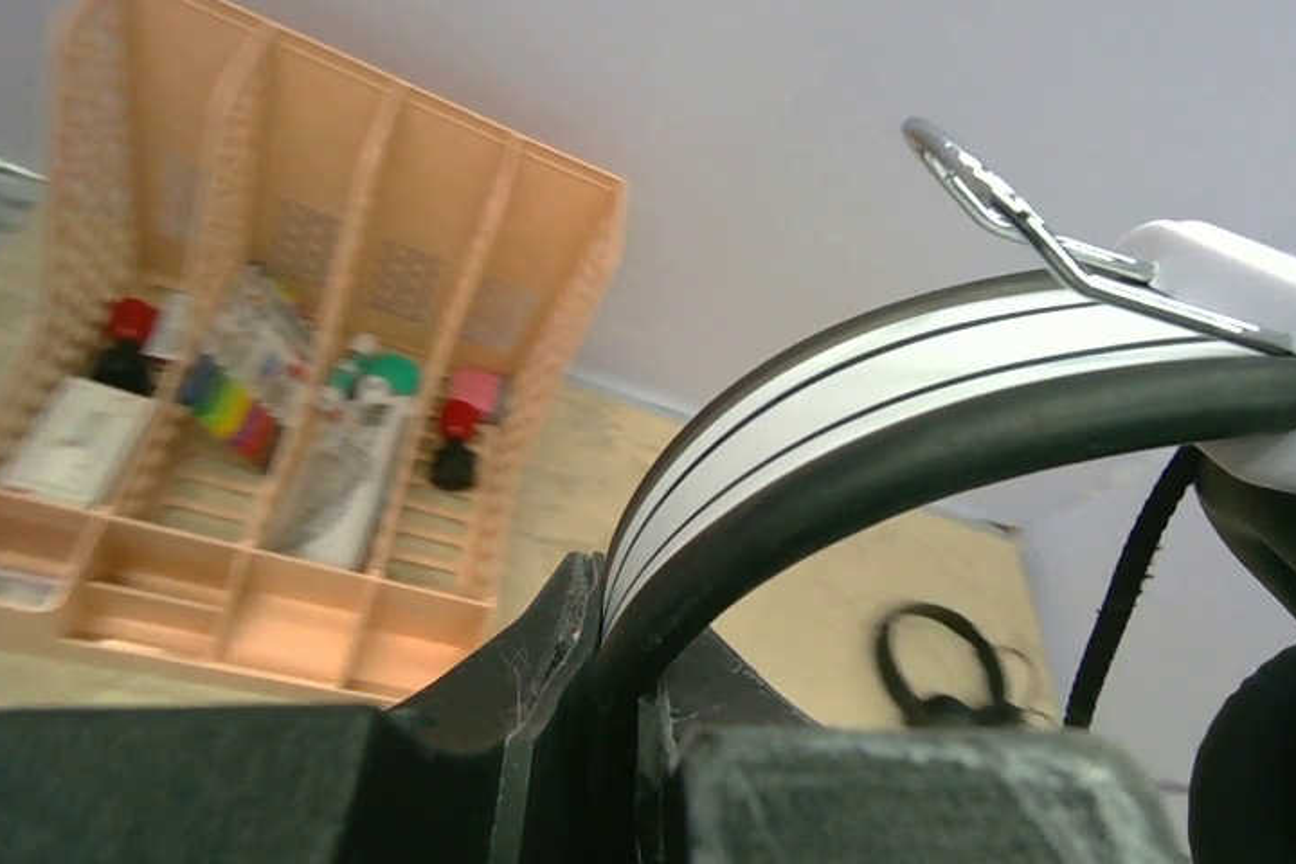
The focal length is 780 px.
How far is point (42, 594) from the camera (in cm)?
48.0
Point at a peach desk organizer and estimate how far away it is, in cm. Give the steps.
Pixel: (249, 152)
Opposite edges: (170, 673), (360, 63)
Apparent size = sqrt((360 - 170)**2 + (673 - 63)**2) = 639 px
Physical size ~ 40.7 cm
Distance = focal length * physical size / apparent size = 780 * 40.7 / 639 = 49.7 cm
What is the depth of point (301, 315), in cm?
64.0
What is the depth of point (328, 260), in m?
0.618
